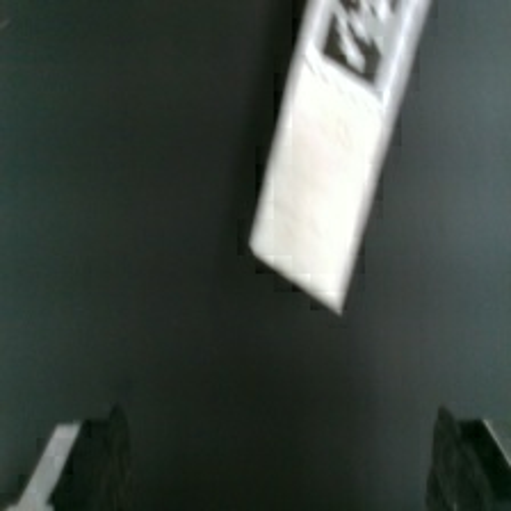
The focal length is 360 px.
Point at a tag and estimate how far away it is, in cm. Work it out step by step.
Position in the image: (352, 60)
Edge pixels: (276, 125), (383, 156)
Size in the image = sqrt((383 - 276)^2 + (156 - 125)^2) = 111 px
Actual size: about 3.4 cm
Depth = focal length * actual size / size in the image = 360 * 3.4 / 111 = 11.0 cm
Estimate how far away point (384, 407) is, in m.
0.146
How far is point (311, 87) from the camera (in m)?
0.112
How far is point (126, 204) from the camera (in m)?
0.147
